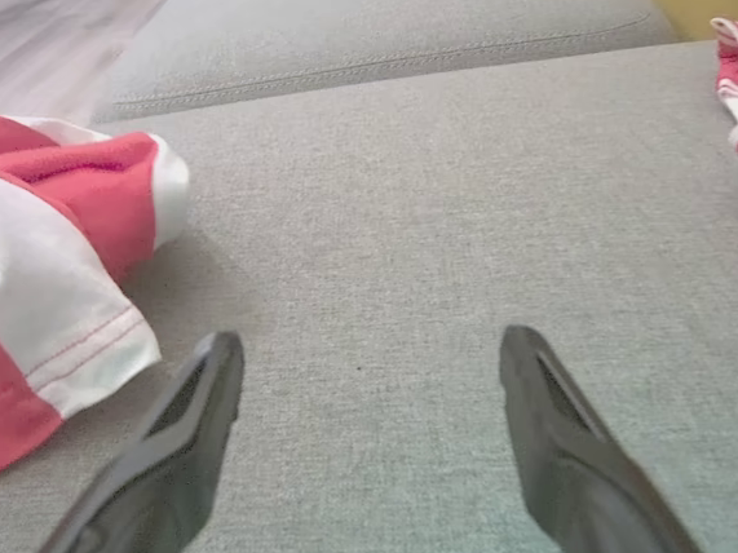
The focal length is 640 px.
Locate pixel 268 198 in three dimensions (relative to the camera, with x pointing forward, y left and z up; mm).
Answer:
(271, 43, 33)

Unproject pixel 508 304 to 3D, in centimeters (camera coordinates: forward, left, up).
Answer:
(20.2, -4.4, -0.9)

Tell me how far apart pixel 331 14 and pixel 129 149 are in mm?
417

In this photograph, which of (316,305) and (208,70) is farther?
(208,70)

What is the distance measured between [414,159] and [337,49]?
1.044ft

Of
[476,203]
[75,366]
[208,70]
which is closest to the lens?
[75,366]

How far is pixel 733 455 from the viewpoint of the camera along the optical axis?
0.505 ft

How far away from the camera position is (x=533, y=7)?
22.25 inches

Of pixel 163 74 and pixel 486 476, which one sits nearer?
pixel 486 476

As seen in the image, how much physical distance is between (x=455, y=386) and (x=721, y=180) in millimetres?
145

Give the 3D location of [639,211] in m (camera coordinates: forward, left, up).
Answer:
(0.233, -0.098, 0.023)

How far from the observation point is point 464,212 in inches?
9.58

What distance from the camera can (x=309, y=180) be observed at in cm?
27.9

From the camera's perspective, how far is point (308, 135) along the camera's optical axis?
12.76 inches

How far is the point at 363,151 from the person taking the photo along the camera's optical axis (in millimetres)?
298

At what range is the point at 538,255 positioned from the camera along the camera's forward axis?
0.219 m

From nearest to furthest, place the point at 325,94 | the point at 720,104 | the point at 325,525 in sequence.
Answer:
the point at 325,525 → the point at 720,104 → the point at 325,94

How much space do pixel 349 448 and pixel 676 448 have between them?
8.2 cm

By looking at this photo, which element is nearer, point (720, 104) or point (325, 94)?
point (720, 104)

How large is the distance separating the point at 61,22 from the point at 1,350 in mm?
2678

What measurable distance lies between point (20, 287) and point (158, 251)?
7.0 cm

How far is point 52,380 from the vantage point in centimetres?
18.2

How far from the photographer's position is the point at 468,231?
0.233 m
